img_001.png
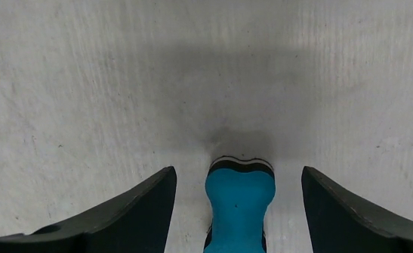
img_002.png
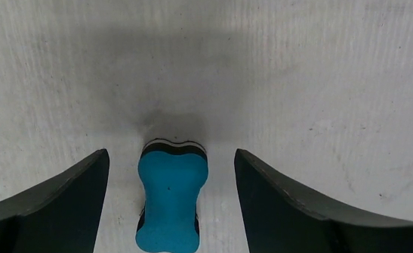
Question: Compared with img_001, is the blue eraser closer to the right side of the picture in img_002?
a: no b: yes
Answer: a

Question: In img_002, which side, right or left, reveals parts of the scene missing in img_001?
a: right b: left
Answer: a

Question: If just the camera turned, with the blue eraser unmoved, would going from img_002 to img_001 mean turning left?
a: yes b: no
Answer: a

